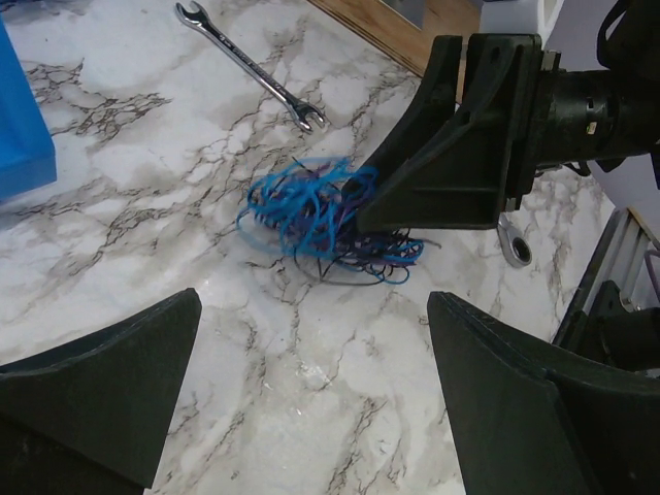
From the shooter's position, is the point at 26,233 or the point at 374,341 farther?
the point at 374,341

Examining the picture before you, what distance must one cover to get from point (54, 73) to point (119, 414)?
0.26 metres

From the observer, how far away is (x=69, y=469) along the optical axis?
0.07m

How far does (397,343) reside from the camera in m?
0.32

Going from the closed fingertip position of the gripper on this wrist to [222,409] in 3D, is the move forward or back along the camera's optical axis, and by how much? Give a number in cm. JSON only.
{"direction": "forward", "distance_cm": 8.5}

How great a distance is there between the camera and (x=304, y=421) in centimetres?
25.6

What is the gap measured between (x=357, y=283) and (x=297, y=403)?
10.3 centimetres

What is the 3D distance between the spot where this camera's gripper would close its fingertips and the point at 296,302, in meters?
0.14

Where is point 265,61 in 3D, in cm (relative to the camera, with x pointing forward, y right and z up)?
(35.6, -6.0, 16.9)

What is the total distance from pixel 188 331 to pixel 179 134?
19.5 cm

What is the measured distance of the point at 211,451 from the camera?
0.22 meters

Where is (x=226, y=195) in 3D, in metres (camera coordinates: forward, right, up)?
(0.287, -0.076, 0.041)

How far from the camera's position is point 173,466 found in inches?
8.31

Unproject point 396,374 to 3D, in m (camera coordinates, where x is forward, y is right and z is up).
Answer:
(0.306, 0.048, -0.093)

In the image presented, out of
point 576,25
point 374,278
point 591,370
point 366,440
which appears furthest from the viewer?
point 576,25

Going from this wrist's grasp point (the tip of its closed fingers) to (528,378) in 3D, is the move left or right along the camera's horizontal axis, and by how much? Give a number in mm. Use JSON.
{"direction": "right", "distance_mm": 44}

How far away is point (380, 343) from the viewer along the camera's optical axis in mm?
308

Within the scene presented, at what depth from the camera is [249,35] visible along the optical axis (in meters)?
0.36

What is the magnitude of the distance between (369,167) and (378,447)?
0.19 m

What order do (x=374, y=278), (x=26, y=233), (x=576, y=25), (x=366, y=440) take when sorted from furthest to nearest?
(x=576, y=25), (x=374, y=278), (x=366, y=440), (x=26, y=233)

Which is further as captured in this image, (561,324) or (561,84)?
(561,324)

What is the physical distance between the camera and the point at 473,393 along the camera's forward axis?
4.12 inches

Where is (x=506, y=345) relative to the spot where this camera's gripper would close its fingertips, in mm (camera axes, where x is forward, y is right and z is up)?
(-57, 46, -3)

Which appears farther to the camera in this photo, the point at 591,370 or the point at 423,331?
the point at 423,331

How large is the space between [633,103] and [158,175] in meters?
0.29

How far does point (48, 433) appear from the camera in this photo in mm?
68

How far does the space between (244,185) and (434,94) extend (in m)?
0.14
